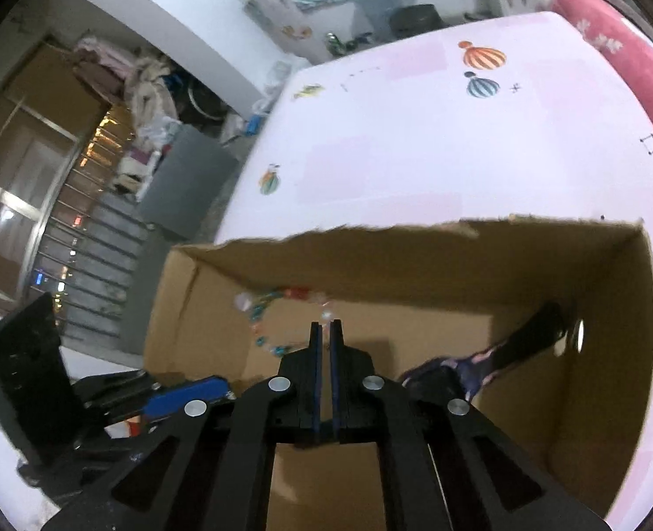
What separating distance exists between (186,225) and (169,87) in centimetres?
97.7

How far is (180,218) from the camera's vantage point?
131.8cm

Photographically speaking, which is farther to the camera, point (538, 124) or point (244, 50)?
point (244, 50)

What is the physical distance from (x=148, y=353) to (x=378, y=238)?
0.192m

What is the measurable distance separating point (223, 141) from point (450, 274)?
74.59 inches

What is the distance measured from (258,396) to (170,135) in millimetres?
1540

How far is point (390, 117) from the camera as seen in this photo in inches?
10.39

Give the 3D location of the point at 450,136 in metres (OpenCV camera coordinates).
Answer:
(0.116, -0.121, 0.212)

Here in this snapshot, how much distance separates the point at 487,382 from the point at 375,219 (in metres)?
0.157

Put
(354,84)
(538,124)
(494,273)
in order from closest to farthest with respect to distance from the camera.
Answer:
(494,273)
(538,124)
(354,84)

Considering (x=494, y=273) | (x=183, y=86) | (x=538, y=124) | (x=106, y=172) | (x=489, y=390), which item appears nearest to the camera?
(x=494, y=273)

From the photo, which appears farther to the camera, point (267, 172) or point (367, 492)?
point (267, 172)

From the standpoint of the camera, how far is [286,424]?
6.7cm

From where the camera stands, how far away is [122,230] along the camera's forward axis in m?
1.909

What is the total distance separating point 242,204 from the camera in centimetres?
35.6

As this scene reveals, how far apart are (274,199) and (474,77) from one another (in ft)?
0.940

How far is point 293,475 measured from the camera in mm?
181

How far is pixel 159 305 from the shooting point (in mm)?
183

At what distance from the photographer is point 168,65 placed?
3.790 ft

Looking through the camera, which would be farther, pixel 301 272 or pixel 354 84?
pixel 354 84

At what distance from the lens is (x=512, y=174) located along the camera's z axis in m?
0.169

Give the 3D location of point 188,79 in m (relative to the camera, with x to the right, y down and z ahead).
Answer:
(-0.940, -1.266, 1.333)

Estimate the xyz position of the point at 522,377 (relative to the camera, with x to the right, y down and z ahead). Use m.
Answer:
(0.121, 0.069, 0.123)
